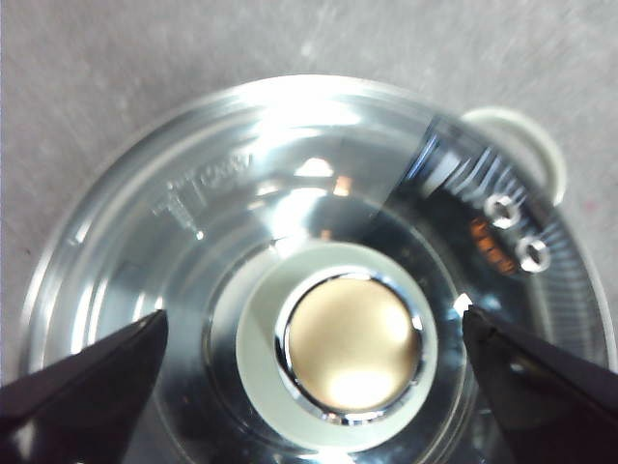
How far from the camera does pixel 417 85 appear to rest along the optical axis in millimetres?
379

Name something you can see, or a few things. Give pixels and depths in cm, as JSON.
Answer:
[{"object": "knob", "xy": [338, 342], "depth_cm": 13.0}]

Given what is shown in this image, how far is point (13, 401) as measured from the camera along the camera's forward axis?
0.263 ft

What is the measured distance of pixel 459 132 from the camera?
215mm

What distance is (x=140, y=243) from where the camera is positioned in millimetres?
206

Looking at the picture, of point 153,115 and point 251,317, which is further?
point 153,115

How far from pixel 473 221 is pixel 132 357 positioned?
170 mm

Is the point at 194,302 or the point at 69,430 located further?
the point at 194,302

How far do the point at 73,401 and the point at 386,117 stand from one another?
0.175 meters

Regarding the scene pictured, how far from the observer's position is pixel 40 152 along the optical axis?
1.115 ft

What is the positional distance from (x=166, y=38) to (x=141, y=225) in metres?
0.227

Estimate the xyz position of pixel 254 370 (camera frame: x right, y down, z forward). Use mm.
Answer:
(-20, 44, 140)

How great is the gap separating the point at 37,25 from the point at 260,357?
37.8 cm

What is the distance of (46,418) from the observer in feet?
0.261

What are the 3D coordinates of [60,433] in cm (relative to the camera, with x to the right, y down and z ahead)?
(-4.8, 3.8, 8.3)

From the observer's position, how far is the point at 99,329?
195mm

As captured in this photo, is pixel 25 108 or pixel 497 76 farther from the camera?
pixel 497 76

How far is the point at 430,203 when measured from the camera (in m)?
0.228
